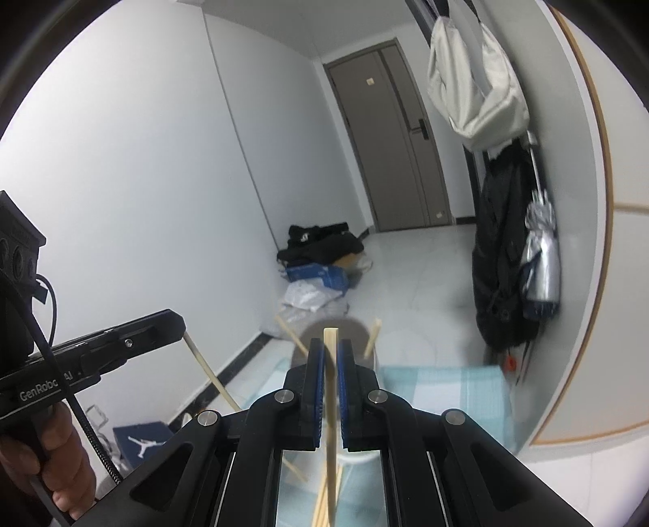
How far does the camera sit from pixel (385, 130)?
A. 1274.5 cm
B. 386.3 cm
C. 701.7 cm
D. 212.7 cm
D.
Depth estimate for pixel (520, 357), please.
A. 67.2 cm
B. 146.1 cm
A.
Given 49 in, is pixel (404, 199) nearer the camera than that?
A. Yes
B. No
B.
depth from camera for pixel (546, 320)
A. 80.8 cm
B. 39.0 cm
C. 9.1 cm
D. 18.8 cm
B.
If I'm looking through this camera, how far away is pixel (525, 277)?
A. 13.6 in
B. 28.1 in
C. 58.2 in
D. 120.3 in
A.
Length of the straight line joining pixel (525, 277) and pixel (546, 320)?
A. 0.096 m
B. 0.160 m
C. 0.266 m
B.
